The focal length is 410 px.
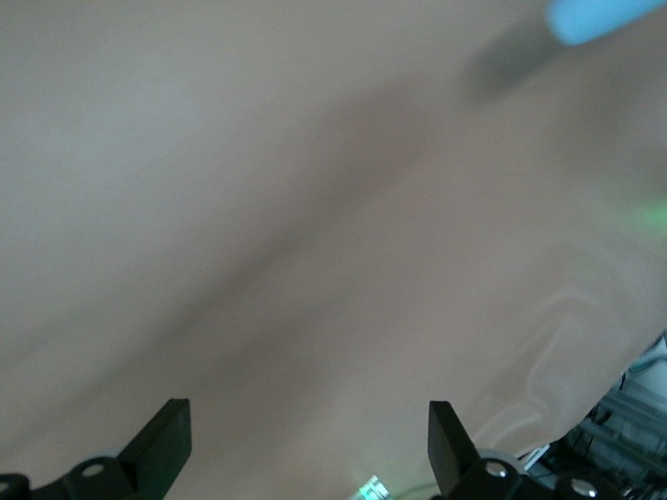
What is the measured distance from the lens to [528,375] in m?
0.758

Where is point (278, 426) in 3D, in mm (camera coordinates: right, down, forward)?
(-83, 248, 579)

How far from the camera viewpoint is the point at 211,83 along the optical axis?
1.528ft

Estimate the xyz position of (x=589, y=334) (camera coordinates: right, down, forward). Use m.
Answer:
(0.507, 0.162, 0.805)

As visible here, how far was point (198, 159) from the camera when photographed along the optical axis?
0.476 m

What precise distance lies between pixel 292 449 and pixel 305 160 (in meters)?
0.417

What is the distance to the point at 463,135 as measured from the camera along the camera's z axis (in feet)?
1.992

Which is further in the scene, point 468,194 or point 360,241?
point 468,194

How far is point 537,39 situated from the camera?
0.626 meters

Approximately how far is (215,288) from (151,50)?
27.9cm

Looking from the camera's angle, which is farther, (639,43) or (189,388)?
(639,43)

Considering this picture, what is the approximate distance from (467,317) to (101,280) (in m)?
0.539

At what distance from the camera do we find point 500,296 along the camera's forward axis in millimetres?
695

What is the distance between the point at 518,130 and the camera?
64.5 cm

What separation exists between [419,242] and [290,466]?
1.270 feet

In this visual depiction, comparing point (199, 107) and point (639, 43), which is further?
point (639, 43)

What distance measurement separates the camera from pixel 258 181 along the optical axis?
50.6 cm

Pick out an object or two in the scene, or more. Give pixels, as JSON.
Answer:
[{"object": "cup", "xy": [603, 16]}]
